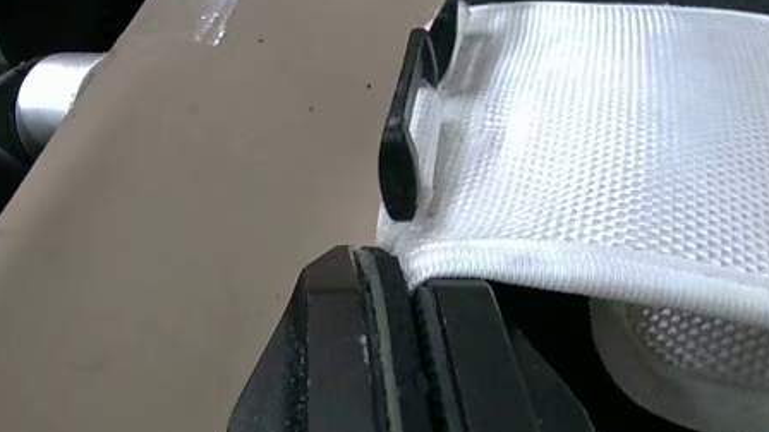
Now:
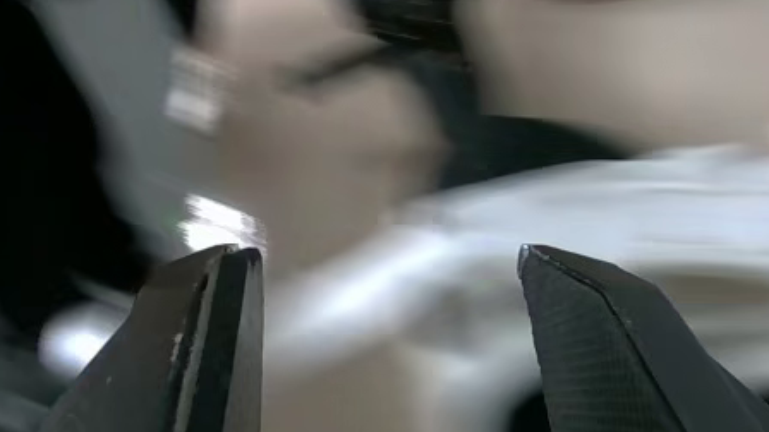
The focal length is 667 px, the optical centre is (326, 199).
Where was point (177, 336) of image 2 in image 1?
on the gripper
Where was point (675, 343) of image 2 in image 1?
on the gripper
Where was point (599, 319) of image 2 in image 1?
on the gripper
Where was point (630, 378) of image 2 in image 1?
on the gripper
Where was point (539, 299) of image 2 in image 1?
on the gripper
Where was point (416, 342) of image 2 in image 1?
hidden
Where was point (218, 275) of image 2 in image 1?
on the gripper
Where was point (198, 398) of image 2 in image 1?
on the gripper
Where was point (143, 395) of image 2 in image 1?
on the gripper
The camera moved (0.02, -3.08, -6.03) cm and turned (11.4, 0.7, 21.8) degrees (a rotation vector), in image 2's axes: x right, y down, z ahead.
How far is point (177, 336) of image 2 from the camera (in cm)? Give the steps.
Match in image 1: it moves with the camera, so can't triangulate
Depth by eye ~ 6.9 cm
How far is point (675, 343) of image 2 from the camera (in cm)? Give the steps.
Match in image 1: it moves with the camera, so can't triangulate
Depth by eye ~ 6.8 cm
